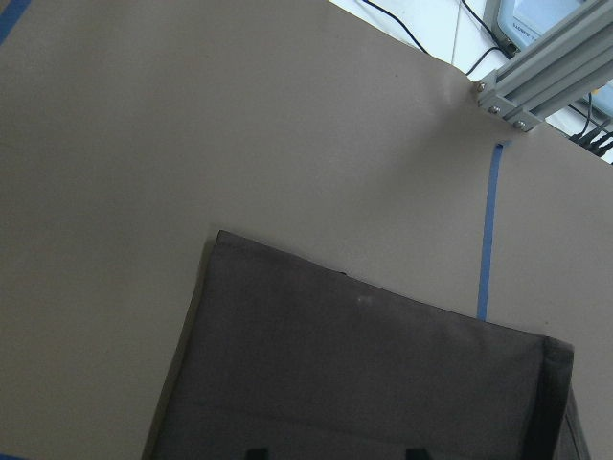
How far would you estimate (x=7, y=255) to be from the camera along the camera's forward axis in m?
0.249

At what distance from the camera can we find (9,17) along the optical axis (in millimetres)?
286

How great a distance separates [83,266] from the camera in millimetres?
263

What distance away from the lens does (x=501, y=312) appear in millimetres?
381

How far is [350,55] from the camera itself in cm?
39.6

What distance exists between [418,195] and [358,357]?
149 millimetres

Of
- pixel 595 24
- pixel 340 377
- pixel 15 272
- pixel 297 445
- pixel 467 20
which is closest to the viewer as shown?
pixel 15 272

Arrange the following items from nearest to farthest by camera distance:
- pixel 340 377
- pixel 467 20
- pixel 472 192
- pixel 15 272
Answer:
pixel 15 272
pixel 340 377
pixel 472 192
pixel 467 20

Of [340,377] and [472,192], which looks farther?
[472,192]

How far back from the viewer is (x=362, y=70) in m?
0.396

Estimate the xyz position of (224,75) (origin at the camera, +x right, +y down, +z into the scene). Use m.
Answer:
(-0.063, -0.120, 0.339)

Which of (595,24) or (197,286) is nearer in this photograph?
(197,286)

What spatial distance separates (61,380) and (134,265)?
74mm

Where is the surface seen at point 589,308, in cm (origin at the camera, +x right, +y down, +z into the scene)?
(27.1, 7.2, 42.6)

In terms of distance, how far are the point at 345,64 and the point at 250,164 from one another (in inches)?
5.44

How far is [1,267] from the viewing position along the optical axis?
24.6 centimetres

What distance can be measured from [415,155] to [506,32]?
1.248ft

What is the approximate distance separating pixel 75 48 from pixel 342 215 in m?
0.219

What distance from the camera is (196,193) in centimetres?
30.4

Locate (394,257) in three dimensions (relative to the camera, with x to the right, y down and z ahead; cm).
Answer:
(6.9, 2.0, 35.4)

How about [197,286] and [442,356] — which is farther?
[442,356]

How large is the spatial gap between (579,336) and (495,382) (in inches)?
4.56

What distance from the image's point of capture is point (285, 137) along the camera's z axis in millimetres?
345
